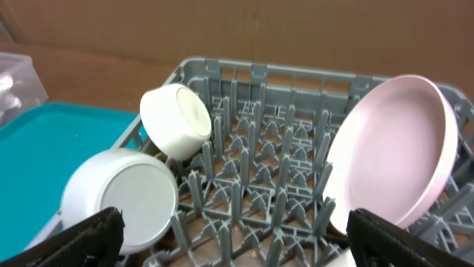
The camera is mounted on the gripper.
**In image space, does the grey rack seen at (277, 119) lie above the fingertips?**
Yes.

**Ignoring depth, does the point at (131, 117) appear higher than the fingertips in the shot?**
Yes.

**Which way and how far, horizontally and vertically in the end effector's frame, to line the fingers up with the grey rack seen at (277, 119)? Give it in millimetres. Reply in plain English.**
Go 81 millimeters right and 103 millimeters down.

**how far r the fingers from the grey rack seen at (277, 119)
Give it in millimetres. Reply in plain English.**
I'd put it at 394 millimeters.

